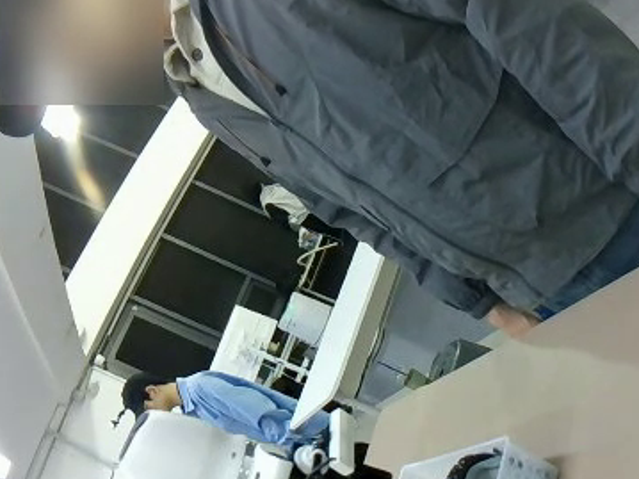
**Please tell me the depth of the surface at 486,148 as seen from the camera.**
Around 70.5 cm

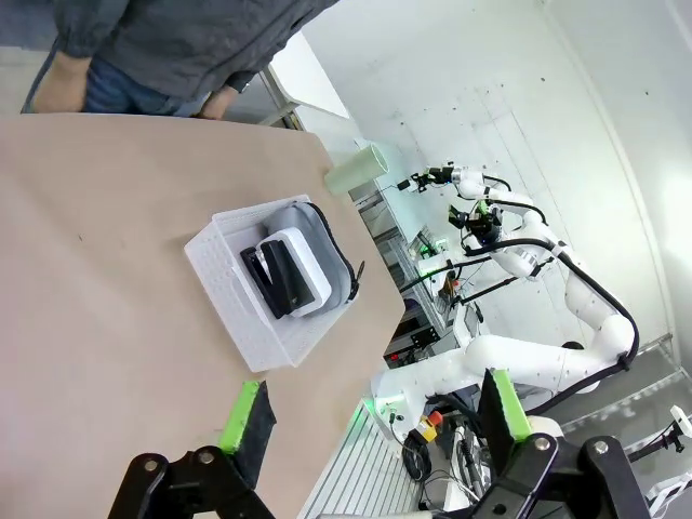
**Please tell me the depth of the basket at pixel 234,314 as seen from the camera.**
Around 48.4 cm

